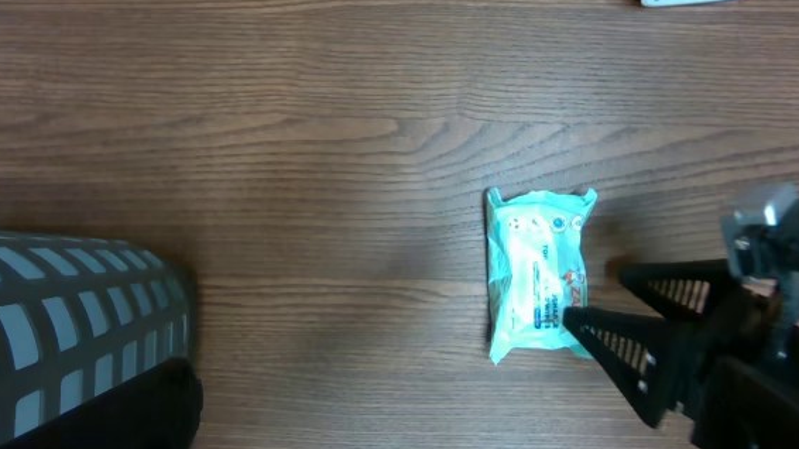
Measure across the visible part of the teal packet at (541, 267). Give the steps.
Actual span ~ 11.5 cm
Endpoints: (541, 191), (541, 348)
Span in the image = 348 - 191 = 157 px
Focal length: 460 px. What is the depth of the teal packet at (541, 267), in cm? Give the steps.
Depth = focal length * actual span / span in the image = 460 * 11.5 / 157 = 33.7 cm
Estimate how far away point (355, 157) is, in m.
0.35
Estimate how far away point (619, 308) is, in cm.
35.8
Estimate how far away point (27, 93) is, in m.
0.34
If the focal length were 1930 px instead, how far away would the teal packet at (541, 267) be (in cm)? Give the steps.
Depth = focal length * actual span / span in the image = 1930 * 11.5 / 157 = 141.4 cm
